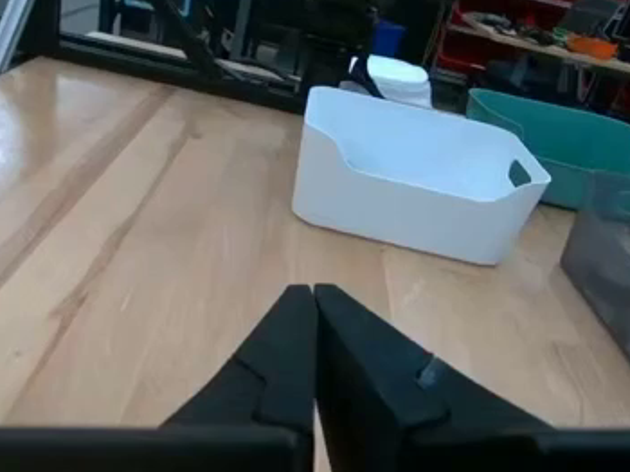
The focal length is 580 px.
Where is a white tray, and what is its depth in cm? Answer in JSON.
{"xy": [407, 166], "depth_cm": 54.3}
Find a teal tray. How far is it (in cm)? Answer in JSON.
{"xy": [580, 141], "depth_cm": 70.2}
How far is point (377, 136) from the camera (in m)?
0.541
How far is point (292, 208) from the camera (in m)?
0.456
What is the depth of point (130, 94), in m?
0.594
